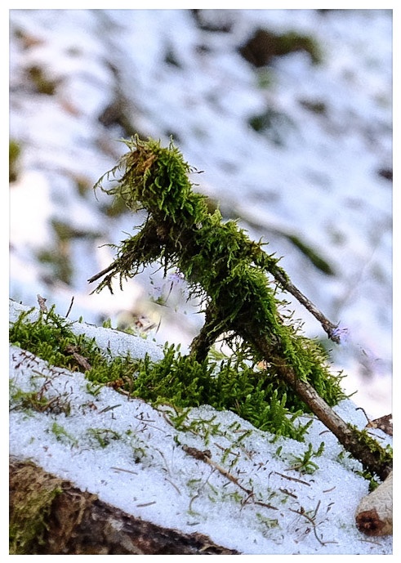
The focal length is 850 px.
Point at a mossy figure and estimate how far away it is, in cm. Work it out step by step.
Position in the image: (224, 282)
Edges: (121, 159), (388, 471)
Size in the image = √((388 - 121)² + (471 - 159)²) = 411 px
Real size ≈ 22.0 cm
Depth = focal length · real size / size in the image = 850 · 22.0 / 411 = 45.5 cm
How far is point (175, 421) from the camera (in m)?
0.420
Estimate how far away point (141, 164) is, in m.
0.430
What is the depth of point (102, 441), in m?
0.404
